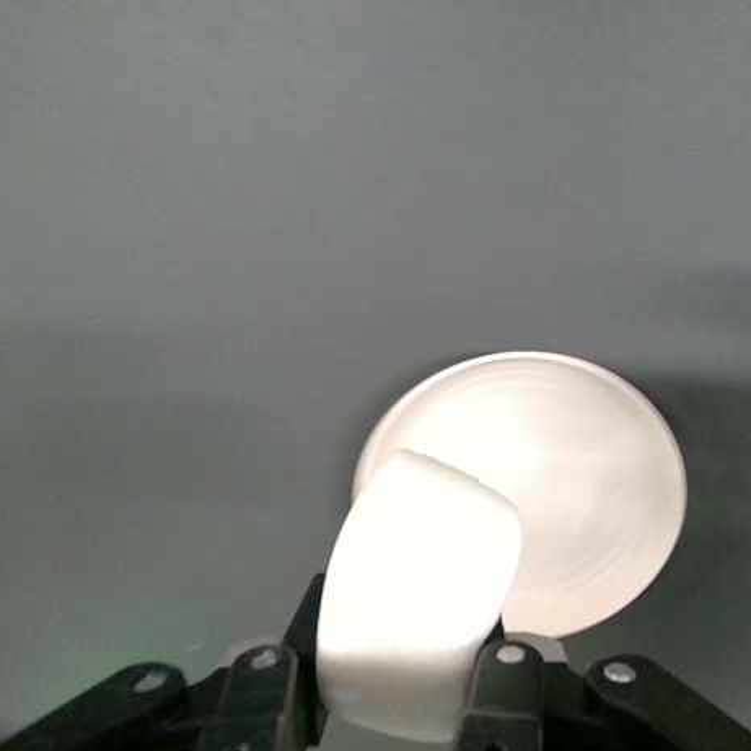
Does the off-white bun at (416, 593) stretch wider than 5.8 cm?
nope
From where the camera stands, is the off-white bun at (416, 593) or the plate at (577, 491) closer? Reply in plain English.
In the comparison between the off-white bun at (416, 593) and the plate at (577, 491), the closer to the camera is the off-white bun.
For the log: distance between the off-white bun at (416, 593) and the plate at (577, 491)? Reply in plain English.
The off-white bun at (416, 593) and the plate at (577, 491) are 29.2 cm apart.
